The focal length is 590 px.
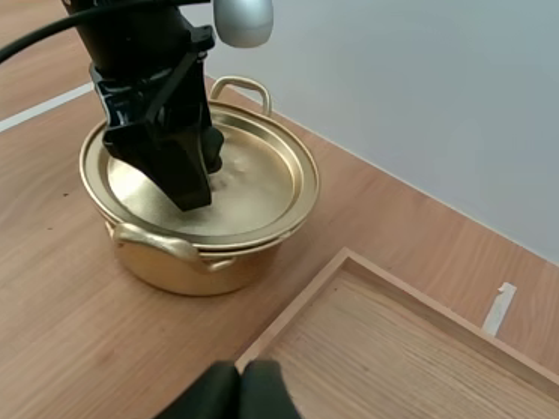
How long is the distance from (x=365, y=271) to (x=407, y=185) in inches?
6.15

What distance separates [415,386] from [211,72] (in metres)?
0.412

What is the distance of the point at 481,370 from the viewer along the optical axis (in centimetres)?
41.1

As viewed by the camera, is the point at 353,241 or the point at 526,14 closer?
the point at 526,14

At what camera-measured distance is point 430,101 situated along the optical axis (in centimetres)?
51.7

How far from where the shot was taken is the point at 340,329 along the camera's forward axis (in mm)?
418

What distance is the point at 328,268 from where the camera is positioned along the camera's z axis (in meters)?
0.440

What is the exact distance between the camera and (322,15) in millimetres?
537

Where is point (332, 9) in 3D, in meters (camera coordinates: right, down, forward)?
(0.048, -0.179, 0.528)

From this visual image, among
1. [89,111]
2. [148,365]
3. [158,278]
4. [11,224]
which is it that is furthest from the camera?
[89,111]

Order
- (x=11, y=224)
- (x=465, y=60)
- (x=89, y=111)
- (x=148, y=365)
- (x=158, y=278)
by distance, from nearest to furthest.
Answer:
1. (x=148, y=365)
2. (x=158, y=278)
3. (x=11, y=224)
4. (x=465, y=60)
5. (x=89, y=111)

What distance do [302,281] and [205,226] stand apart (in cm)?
11.0

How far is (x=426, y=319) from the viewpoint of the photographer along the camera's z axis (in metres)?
0.436

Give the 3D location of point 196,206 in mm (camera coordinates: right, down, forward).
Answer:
(-54, -2, 389)

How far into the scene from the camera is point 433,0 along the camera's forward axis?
470 millimetres

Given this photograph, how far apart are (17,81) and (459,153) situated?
0.429 m

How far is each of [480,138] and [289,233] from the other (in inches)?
8.62

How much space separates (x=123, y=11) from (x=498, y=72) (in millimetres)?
310

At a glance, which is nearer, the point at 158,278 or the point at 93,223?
the point at 158,278

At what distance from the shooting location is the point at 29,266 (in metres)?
0.423

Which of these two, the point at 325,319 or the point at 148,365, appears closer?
the point at 148,365

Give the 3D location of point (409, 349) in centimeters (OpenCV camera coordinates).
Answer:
(9.4, 10.1, 41.5)

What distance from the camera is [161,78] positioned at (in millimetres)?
322
